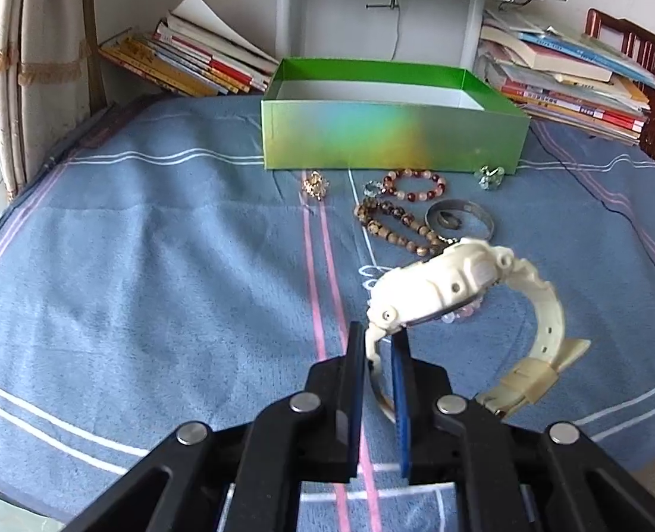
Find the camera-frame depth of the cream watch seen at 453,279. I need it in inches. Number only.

3.8

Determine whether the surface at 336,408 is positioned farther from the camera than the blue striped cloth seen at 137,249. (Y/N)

N

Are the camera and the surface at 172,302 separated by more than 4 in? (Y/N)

Y

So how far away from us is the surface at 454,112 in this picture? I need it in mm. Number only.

317

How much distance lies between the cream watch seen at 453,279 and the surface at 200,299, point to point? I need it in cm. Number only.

18.4

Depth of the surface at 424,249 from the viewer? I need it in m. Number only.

0.266

